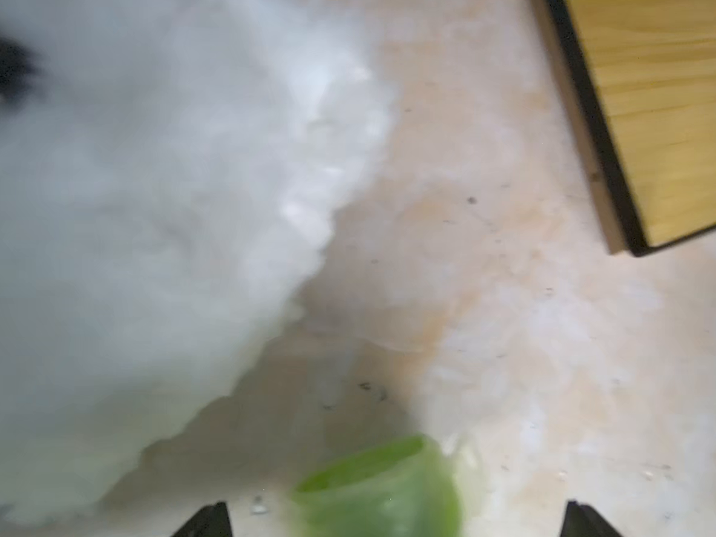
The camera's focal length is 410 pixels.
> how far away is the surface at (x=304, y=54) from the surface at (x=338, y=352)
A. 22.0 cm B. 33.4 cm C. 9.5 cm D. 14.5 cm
C
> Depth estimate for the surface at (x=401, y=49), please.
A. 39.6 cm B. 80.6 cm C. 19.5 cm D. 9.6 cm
C
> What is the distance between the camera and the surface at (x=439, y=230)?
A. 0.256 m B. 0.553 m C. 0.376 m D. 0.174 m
D
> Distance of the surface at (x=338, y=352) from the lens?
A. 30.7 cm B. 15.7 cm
B
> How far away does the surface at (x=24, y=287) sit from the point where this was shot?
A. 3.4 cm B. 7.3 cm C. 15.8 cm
B
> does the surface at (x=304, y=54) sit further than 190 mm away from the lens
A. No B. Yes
A
